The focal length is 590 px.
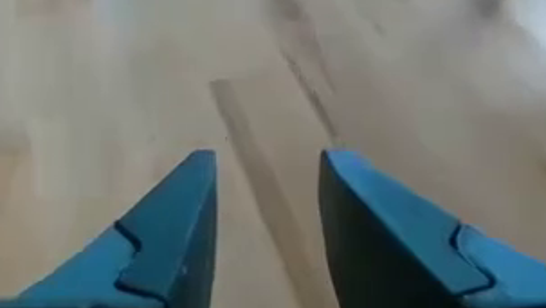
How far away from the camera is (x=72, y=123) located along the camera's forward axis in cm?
26.3

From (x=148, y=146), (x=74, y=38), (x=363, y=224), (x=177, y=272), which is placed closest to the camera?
(x=177, y=272)

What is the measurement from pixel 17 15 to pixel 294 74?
15.7 cm

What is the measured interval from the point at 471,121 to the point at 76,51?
19.7cm

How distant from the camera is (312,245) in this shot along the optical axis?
23.4 cm

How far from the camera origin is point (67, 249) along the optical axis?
0.740 feet

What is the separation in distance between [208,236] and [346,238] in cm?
2.3

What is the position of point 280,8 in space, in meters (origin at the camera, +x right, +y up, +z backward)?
(0.004, 0.082, -0.322)

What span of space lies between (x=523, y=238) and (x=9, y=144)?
0.22 metres

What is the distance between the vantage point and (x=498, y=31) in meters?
0.32

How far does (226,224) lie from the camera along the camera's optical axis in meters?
0.24

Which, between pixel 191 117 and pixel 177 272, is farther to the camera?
pixel 191 117

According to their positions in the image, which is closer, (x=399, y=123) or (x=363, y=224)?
(x=363, y=224)

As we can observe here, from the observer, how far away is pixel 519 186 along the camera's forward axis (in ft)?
0.85

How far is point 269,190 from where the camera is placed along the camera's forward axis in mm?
249

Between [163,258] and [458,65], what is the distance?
0.868 ft

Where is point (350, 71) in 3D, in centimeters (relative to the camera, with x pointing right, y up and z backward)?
(3.8, 4.2, -29.5)

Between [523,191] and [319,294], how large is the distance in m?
0.10

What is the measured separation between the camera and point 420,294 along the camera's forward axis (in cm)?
7.1

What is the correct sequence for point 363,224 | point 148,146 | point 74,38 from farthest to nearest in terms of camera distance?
point 74,38
point 148,146
point 363,224

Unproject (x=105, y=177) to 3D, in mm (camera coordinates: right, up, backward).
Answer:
(-71, -10, -246)

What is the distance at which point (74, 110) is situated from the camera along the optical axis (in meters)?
0.27

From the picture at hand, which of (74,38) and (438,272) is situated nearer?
(438,272)
